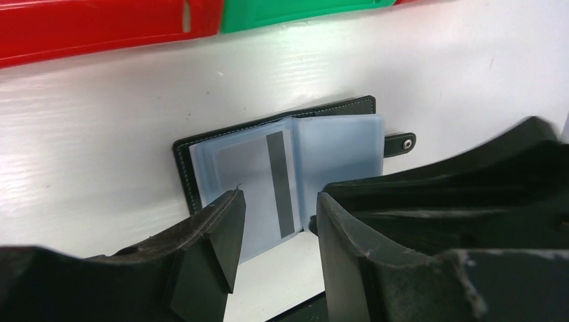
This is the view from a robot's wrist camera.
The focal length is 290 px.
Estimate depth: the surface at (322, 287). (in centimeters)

Looks like 29.1 centimeters.

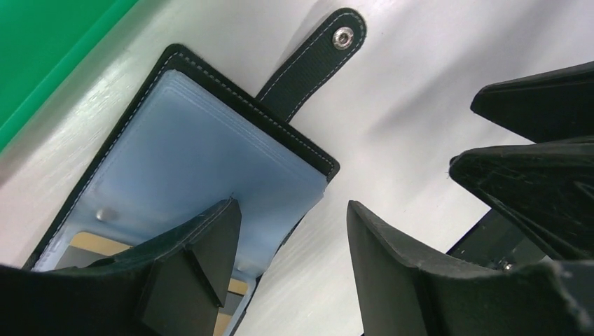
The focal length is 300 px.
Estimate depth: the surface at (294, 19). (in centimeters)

Looks like 13.5 centimeters.

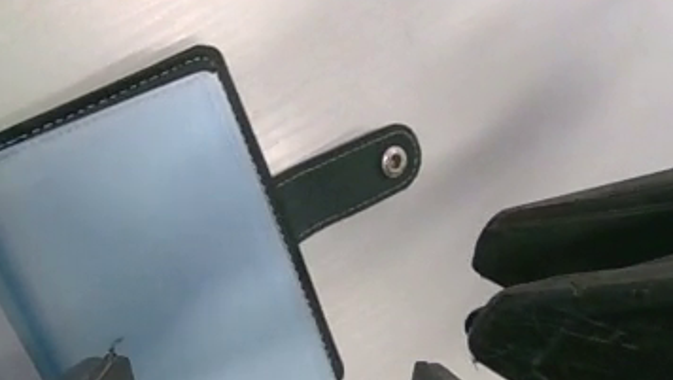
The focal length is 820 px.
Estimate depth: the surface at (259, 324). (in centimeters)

Looks like 20.7 centimeters.

